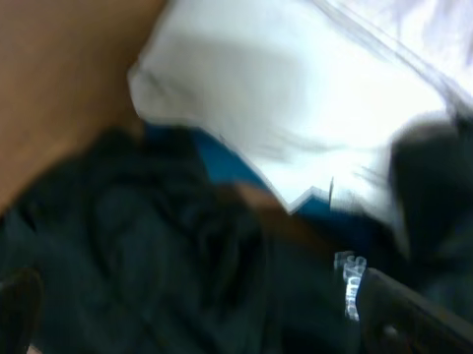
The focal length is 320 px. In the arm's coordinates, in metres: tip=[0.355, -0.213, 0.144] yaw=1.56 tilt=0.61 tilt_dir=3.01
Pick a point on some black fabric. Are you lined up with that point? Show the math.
Black fabric: at (170, 280)
Going straight down, the gripper lands at: (185, 257)
Error right in the picture ≈ -0.010 m
Error up in the picture ≈ -0.016 m
Picture right, in the arm's axes = (cos(yaw), sin(yaw)) = (cos(1.56), sin(1.56)) = (0.011, 1.000)
Picture up, in the arm's axes = (-sin(yaw), cos(yaw)) = (-1.000, 0.011)
Move = error right · picture right + error up · picture up = -0.010 · (0.011, 1.000) + (-0.016) · (-1.000, 0.011) = (0.016, -0.010) m
Target = tip + move = (0.355, -0.213) + (0.016, -0.010) = (0.371, -0.223) m
Length of the move = √(0.016² + (-0.010)²) = 0.019 m
Lined up (within 0.02 m)? 0.019 < 0.02, so yes
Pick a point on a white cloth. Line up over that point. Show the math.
White cloth: at (260, 70)
Going straight down, the gripper lands at: (185, 257)
Error right in the picture ≈ 0.045 m
Error up in the picture ≈ 0.119 m
Picture right, in the arm's axes = (cos(yaw), sin(yaw)) = (cos(1.56), sin(1.56)) = (0.011, 1.000)
Picture up, in the arm's axes = (-sin(yaw), cos(yaw)) = (-1.000, 0.011)
Move = error right · picture right + error up · picture up = 0.045 · (0.011, 1.000) + 0.119 · (-1.000, 0.011) = (-0.119, 0.046) m
Target = tip + move = (0.355, -0.213) + (-0.119, 0.046) = (0.236, -0.167) m
Length of the move = √((-0.119)² + 0.046²) = 0.128 m
Lined up already (within 0.02 m)? 0.128 ≥ 0.02, so no
